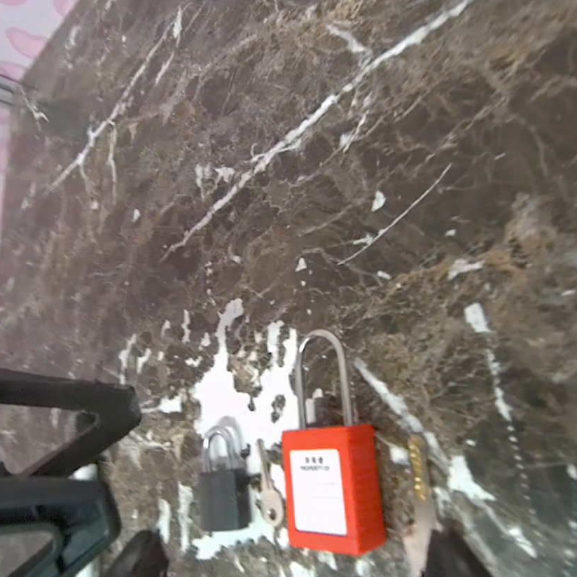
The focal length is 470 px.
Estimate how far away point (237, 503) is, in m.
0.245
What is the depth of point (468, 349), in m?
0.181
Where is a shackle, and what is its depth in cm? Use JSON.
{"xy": [316, 334], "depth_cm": 22.0}
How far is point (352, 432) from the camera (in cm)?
19.3
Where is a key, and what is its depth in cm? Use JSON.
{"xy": [269, 506], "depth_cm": 24.1}
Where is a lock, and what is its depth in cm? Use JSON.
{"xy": [334, 503], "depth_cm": 19.0}
